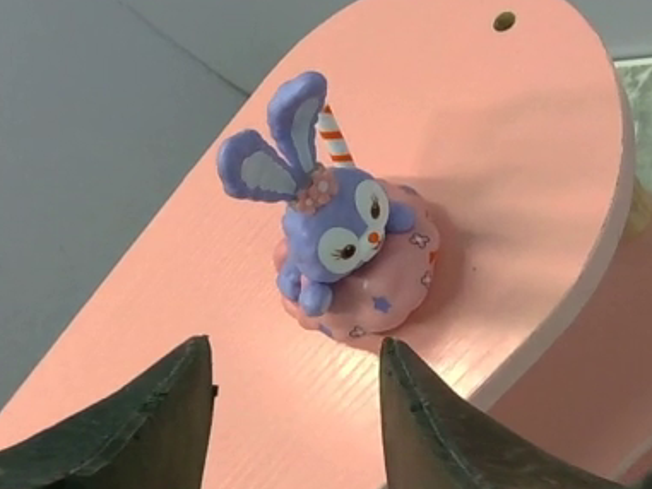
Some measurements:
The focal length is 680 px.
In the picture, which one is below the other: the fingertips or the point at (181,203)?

The fingertips.

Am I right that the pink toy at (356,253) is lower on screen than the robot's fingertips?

No.

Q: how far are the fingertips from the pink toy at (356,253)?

Around 51mm.

